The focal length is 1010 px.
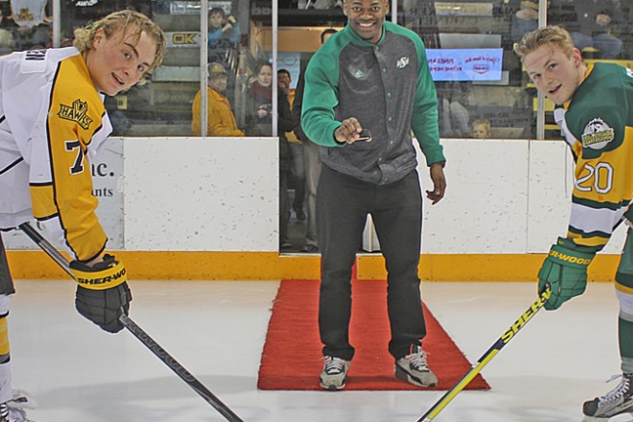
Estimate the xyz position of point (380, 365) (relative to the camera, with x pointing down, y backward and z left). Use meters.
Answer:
(0.56, -3.65, -0.23)

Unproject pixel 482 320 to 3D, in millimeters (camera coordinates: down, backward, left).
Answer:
(508, -4662, -765)

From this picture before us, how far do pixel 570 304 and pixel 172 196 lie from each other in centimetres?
237

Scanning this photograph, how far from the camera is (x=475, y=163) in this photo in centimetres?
602

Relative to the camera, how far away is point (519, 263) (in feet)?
19.7

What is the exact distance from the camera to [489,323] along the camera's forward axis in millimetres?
4580

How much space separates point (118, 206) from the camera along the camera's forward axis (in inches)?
235

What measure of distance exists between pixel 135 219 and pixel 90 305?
3.89 m

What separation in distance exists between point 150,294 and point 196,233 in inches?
26.8

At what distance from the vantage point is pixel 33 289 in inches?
220

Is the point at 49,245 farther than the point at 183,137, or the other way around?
the point at 183,137

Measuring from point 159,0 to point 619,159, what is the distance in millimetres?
4386

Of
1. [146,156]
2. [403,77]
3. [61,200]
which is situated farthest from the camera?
[146,156]

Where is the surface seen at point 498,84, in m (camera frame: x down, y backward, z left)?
(-0.77, -6.23, -1.12)

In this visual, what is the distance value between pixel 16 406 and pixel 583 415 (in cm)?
162

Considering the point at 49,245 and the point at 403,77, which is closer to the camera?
the point at 49,245

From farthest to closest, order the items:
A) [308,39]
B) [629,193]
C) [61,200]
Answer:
[308,39], [629,193], [61,200]

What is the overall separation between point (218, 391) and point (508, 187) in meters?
3.16

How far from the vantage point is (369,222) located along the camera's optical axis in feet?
21.2

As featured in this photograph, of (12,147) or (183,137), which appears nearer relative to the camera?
(12,147)

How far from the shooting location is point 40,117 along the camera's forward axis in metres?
2.05

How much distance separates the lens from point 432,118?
3509mm

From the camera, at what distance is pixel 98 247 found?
211 centimetres
